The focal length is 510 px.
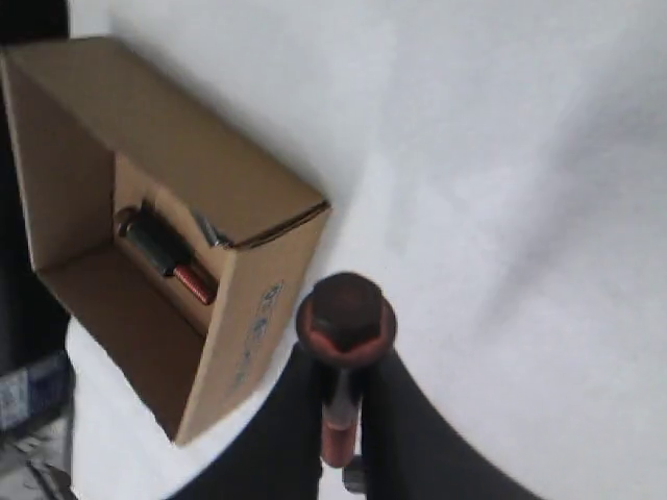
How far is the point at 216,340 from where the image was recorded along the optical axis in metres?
0.21

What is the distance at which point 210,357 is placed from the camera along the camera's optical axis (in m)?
0.22

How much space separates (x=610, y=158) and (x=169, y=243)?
24.0 cm

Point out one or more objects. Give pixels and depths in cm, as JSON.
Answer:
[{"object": "held bolt", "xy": [344, 325], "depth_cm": 8.3}]

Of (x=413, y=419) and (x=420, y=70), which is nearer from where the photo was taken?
(x=413, y=419)

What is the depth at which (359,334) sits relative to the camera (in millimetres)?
84

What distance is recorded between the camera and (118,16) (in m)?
0.31

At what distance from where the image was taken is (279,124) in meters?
0.25

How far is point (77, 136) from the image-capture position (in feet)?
0.96

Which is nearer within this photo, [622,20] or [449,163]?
[622,20]

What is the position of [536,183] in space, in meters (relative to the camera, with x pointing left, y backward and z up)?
(-0.071, -0.183, 0.016)

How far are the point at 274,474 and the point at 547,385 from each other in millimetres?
158

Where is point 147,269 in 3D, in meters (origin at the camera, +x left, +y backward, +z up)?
(0.131, -0.354, -0.029)

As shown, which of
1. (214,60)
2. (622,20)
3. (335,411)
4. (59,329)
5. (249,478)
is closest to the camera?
(249,478)

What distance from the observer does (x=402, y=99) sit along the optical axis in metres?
0.21

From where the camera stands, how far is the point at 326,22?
0.728 ft

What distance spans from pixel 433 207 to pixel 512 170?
0.121ft
